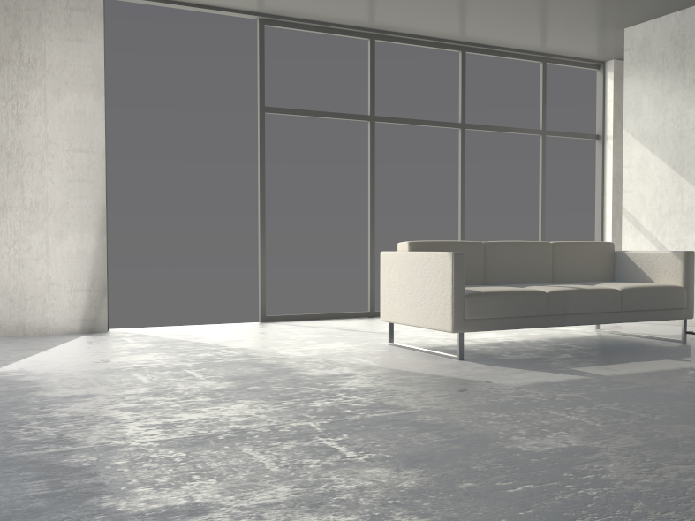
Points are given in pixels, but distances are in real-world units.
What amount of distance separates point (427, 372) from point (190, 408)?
4.35 feet

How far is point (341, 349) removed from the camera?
473 centimetres

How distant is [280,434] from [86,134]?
12.4ft

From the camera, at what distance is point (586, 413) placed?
2.89 metres

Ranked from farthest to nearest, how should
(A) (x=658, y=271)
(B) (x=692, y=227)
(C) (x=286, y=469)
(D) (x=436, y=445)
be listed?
(B) (x=692, y=227)
(A) (x=658, y=271)
(D) (x=436, y=445)
(C) (x=286, y=469)

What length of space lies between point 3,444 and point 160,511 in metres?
0.89

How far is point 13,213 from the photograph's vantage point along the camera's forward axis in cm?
541

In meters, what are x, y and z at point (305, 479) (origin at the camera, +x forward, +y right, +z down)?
(2.06, -0.11, 0.58)

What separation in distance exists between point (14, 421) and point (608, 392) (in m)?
2.35

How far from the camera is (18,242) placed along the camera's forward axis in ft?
17.8

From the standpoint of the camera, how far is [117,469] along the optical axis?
215 cm

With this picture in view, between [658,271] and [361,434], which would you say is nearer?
[361,434]

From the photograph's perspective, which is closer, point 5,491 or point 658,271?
point 5,491

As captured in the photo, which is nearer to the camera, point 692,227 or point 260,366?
point 260,366

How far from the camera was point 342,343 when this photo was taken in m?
4.99

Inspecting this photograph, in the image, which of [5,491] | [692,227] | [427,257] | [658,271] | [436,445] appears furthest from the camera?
[692,227]

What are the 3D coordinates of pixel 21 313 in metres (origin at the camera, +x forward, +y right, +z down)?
(5.44, -2.27, 0.37)

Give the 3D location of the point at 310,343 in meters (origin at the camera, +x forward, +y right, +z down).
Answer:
(4.99, -0.24, 0.53)

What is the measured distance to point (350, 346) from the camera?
4857 mm

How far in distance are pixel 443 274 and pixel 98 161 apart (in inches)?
111

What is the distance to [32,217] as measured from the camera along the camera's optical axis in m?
5.46

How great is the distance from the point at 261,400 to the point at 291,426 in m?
0.49

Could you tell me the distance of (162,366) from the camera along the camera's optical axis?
4.05m
